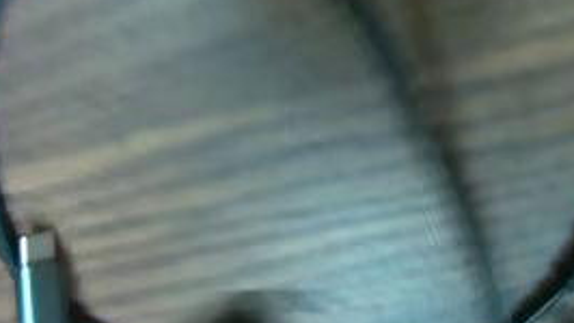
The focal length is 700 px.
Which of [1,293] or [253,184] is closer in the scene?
[253,184]

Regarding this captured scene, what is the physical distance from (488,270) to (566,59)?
62 mm

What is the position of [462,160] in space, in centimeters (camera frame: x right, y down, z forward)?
(4.4, 0.0, 17.0)

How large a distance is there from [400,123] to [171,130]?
0.178 ft

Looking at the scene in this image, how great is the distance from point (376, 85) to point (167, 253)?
71 millimetres

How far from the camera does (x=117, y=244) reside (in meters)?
0.192

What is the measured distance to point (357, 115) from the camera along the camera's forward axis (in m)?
0.167

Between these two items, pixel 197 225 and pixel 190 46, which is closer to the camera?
pixel 190 46

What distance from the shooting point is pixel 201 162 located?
0.178 m

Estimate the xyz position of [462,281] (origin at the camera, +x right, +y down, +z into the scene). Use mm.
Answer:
(48, 32, 188)

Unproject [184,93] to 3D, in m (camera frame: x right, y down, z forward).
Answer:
(-0.023, -0.016, 0.169)

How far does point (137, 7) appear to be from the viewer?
16.0cm

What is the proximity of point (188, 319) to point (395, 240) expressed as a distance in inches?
2.40

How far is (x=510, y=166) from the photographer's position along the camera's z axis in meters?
0.170

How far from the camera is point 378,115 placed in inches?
6.56

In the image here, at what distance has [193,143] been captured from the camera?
0.575 feet

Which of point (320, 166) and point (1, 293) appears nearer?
point (320, 166)

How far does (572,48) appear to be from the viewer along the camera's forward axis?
153 mm

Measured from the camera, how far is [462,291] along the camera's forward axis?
190 mm

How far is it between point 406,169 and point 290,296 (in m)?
0.049

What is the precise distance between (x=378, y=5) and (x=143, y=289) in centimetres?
9.9
